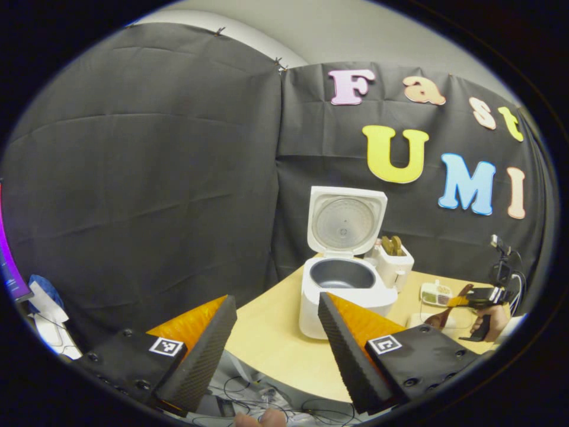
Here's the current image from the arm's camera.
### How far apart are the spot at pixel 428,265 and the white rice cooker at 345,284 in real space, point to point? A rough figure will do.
About 623 millimetres.

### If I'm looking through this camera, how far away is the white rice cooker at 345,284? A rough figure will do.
About 638 millimetres.

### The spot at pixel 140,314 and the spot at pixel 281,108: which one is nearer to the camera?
The spot at pixel 140,314.

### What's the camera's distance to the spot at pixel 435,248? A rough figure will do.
About 783 millimetres.

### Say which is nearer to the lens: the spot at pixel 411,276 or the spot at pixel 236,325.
The spot at pixel 236,325.

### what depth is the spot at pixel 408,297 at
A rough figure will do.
About 592 millimetres.

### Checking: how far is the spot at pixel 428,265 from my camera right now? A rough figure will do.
About 809 millimetres.

